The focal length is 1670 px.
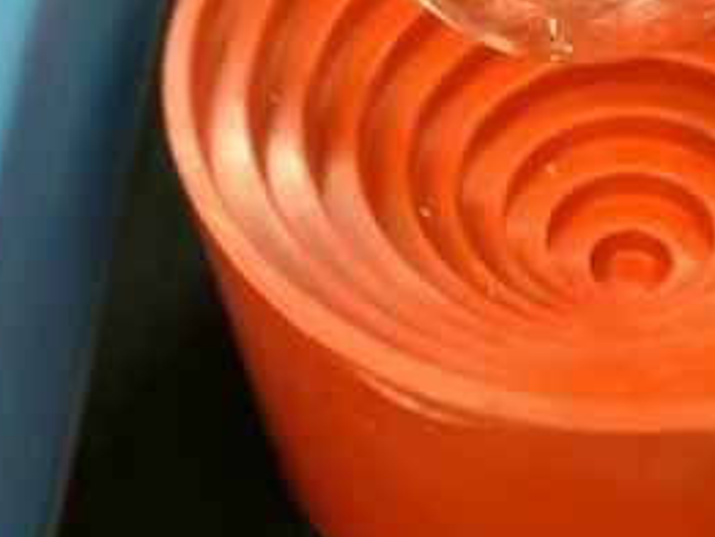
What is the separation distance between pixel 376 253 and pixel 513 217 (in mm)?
26

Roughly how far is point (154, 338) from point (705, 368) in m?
0.083

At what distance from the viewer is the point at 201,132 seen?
164 millimetres

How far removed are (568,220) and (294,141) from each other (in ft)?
0.114

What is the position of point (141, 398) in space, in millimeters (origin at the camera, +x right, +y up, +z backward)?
(-26, -15, -203)

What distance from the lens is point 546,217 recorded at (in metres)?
0.185

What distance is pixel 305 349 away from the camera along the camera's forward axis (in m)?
0.149

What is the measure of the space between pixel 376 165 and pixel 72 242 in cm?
3.3

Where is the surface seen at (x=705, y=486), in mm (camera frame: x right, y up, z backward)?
(30, -19, -144)

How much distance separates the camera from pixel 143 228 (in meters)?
0.218

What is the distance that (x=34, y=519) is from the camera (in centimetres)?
16.3

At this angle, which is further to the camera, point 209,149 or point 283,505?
point 283,505

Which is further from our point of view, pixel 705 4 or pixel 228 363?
pixel 228 363

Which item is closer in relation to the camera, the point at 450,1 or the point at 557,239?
the point at 450,1

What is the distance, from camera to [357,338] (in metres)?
0.146

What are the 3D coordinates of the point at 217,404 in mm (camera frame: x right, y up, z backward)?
(-16, -16, -201)

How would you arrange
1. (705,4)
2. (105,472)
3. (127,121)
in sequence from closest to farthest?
(705,4)
(127,121)
(105,472)

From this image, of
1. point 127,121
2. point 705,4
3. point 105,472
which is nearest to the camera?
point 705,4

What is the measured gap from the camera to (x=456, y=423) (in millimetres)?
143

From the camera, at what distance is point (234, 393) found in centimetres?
20.2

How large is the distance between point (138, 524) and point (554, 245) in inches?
2.23

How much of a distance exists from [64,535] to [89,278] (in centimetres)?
3.7

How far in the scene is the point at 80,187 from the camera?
0.168 m
